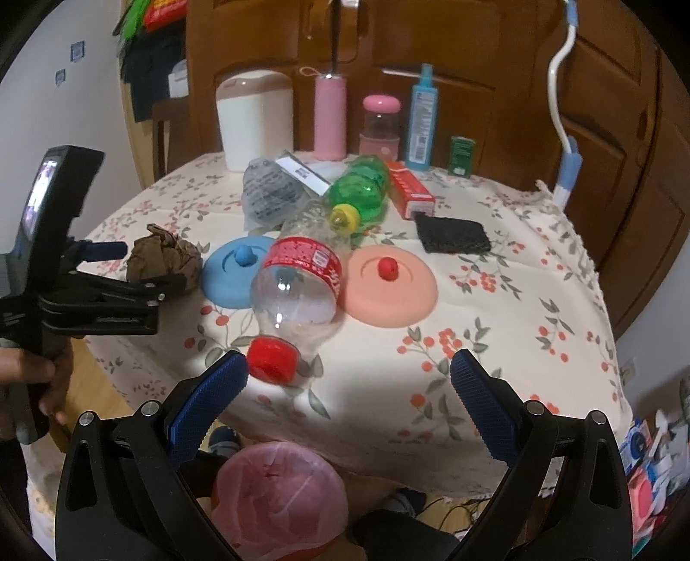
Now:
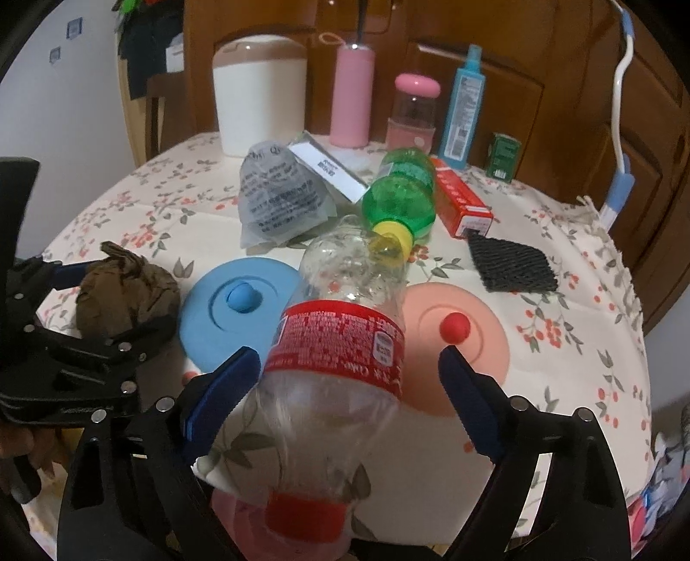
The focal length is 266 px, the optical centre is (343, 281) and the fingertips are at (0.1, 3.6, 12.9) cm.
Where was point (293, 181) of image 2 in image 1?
[279, 183]
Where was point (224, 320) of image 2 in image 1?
[233, 271]
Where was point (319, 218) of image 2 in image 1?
[298, 208]
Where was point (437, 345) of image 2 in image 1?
[375, 281]
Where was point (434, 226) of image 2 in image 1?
[388, 212]
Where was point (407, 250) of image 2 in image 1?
[354, 222]
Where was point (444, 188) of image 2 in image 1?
[397, 184]
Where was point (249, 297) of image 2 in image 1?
[249, 255]
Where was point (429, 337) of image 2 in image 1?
[370, 277]
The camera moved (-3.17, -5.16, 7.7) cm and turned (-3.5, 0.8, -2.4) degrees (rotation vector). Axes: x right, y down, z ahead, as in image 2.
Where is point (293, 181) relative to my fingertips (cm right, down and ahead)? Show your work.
Match in image 1: (279, 183)
Lens distortion: too large to triangulate
Estimated depth ≈ 18.5 cm
Right of the camera ≈ -3.7 cm
Down from the camera ≈ -7.5 cm
Offset = (right, down, depth) − fingertips = (-3.7, -7.5, 18.5) − (0.1, 3.6, 12.9) = (-3.8, -11.1, 5.6) cm
Is that point where the fingertips would close? no
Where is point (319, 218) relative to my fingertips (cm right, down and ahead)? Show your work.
Match in image 1: (298, 208)
Lens distortion: too large to triangulate
Estimated depth ≈ 20.1 cm
Right of the camera = (x − centre x) × depth / focal length = (319 − 343) × 20.1 / 266 = -1.8 cm
Down from the camera = (y − centre y) × depth / focal length = (218 − 281) × 20.1 / 266 = -4.8 cm
Offset = (right, down, depth) − fingertips = (-1.8, -4.8, 20.1) − (0.1, 3.6, 12.9) = (-1.9, -8.4, 7.2) cm
Is that point where the fingertips would close? no
